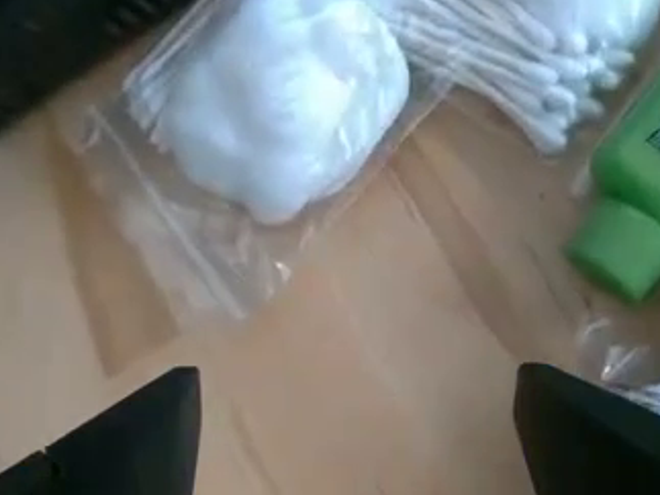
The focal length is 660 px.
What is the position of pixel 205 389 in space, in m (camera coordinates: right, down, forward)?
(-0.039, 0.045, 0.205)

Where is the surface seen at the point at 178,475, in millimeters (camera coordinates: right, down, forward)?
(-21, 31, 89)

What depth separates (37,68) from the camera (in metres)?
0.225

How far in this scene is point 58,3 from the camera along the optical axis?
0.201 m

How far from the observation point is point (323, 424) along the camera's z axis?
192 mm

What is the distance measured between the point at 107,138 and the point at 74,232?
1.39 inches

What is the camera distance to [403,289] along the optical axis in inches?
7.57

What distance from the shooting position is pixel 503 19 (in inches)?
7.10

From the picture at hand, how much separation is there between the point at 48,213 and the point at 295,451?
12.5cm

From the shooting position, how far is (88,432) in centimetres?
7.7

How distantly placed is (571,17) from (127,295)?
0.157 meters

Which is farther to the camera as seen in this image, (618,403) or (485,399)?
(485,399)

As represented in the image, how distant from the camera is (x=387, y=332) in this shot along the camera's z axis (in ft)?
0.627

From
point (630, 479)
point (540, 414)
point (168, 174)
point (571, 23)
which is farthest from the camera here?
point (168, 174)

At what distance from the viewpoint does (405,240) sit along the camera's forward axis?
195 mm

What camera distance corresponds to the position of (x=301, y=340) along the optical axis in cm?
19.9

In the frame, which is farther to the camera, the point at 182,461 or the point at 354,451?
the point at 354,451

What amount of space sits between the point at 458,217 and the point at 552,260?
0.093 ft

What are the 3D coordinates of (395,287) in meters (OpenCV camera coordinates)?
(0.019, 0.012, 0.193)

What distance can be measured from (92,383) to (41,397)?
0.022m

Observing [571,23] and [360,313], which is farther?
[360,313]

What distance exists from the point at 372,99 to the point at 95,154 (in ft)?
0.354

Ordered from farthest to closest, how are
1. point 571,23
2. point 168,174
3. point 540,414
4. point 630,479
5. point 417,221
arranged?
point 168,174 > point 417,221 > point 571,23 > point 540,414 > point 630,479
